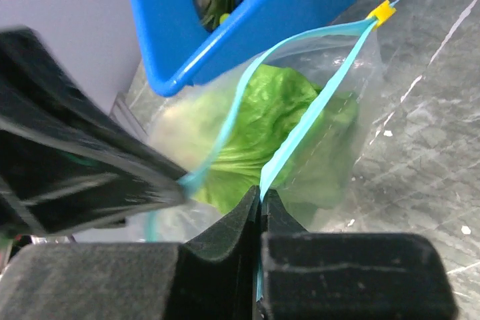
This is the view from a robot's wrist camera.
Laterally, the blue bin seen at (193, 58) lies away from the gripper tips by 0.08 m to the left.
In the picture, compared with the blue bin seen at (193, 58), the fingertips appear lower.
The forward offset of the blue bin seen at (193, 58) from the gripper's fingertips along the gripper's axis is 0.18 m.
